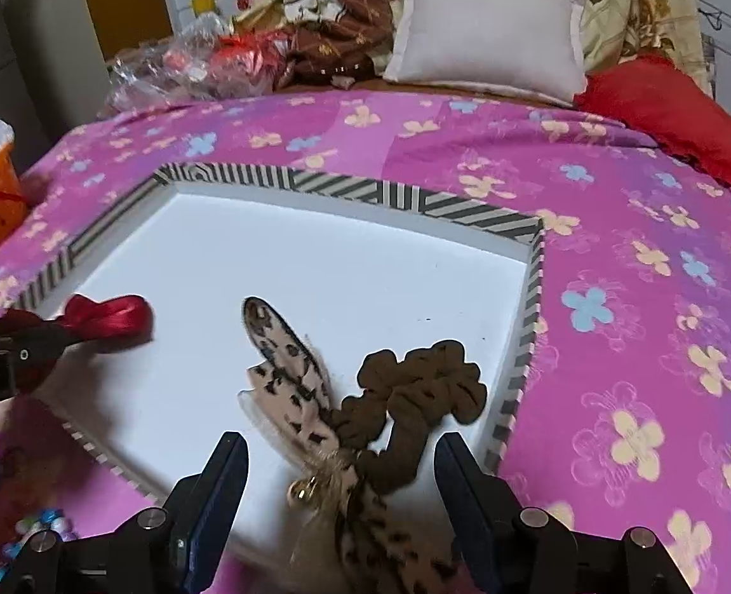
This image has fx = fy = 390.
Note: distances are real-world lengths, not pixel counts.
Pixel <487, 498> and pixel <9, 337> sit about 0.21 meters from each other.
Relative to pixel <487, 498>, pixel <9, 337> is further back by 0.05 meters.
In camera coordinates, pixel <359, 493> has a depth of 0.13 meters.
